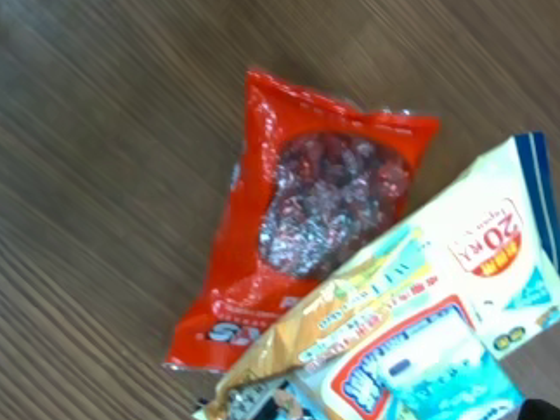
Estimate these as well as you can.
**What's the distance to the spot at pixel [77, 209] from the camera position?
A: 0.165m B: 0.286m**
B

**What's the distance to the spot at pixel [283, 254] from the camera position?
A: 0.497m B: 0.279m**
B

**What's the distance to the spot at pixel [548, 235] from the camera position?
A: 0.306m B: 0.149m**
A

